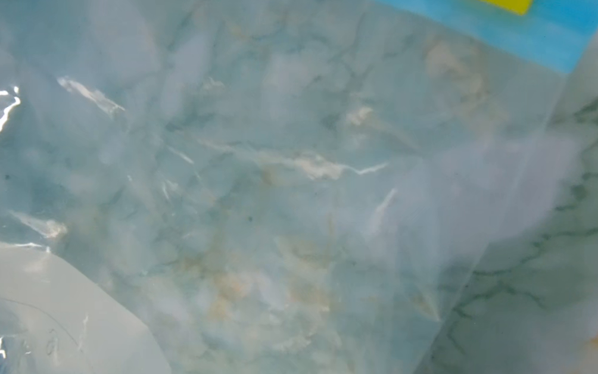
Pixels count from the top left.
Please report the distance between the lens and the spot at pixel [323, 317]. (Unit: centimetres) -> 11.2 cm
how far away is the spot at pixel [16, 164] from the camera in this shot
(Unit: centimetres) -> 19.5 cm
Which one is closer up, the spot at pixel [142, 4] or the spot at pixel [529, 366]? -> the spot at pixel [529, 366]
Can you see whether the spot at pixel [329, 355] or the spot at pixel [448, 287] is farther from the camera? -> the spot at pixel [329, 355]
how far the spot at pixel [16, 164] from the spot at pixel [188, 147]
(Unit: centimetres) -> 10.6 cm
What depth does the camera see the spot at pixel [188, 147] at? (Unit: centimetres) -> 13.0 cm
